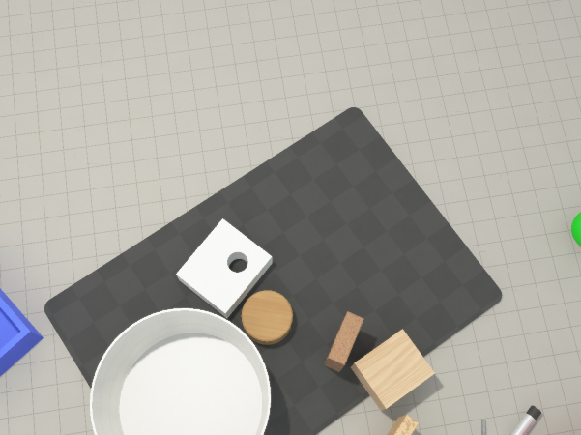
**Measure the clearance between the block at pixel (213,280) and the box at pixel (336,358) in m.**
0.085

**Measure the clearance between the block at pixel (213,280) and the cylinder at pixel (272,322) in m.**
0.007

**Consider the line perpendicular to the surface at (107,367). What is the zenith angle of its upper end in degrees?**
87

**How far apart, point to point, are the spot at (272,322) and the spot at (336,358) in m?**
0.074

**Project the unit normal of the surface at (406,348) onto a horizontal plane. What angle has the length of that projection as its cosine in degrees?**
90

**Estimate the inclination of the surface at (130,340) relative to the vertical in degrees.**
4

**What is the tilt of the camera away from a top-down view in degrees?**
17

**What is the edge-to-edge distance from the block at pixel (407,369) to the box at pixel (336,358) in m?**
0.008

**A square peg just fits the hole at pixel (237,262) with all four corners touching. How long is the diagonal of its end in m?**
0.019

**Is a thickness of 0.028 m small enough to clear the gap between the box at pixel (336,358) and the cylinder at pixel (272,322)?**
yep

